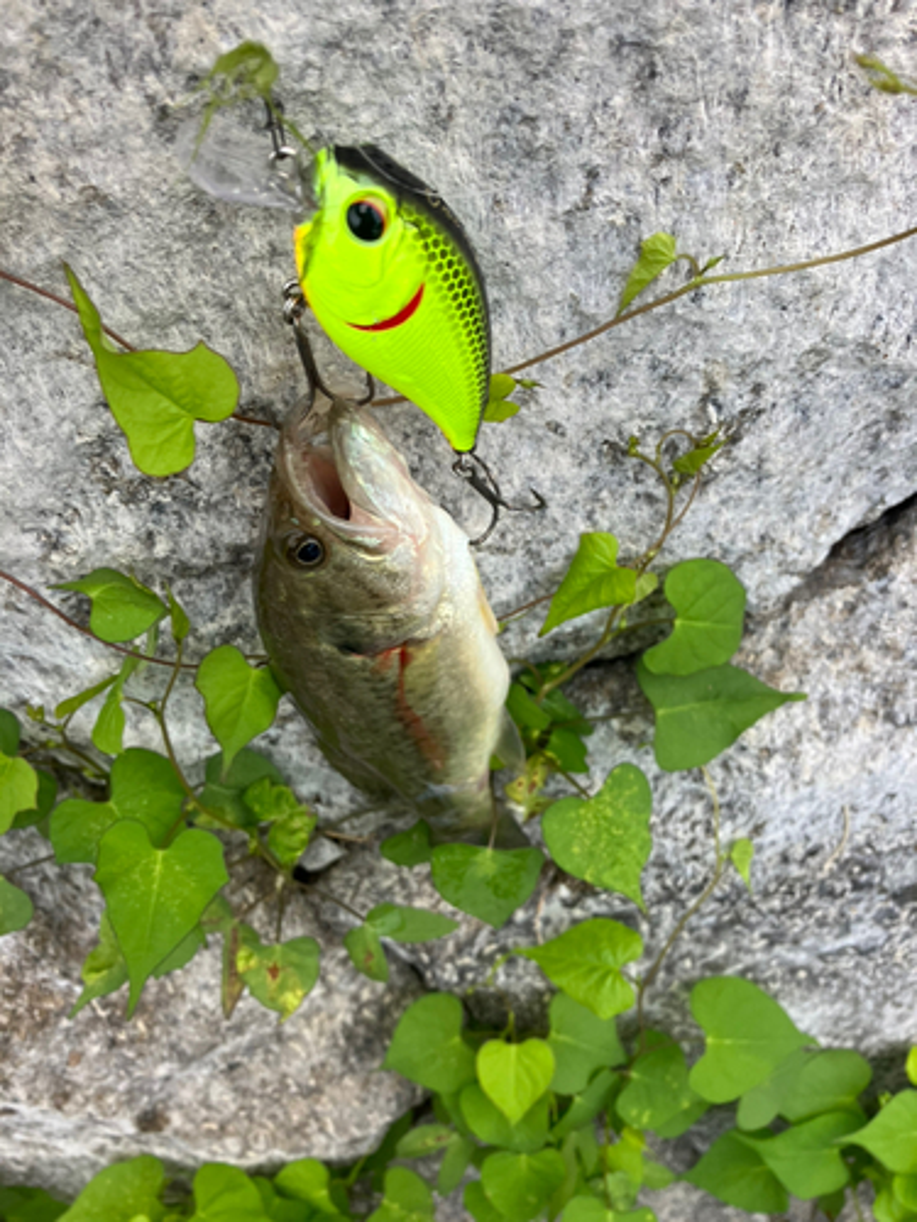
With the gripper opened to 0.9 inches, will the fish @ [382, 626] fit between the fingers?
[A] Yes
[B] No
B

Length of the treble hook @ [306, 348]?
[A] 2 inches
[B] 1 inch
B

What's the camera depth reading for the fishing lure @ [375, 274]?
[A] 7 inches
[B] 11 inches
A

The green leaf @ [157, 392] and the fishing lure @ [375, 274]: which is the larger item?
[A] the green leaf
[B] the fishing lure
B

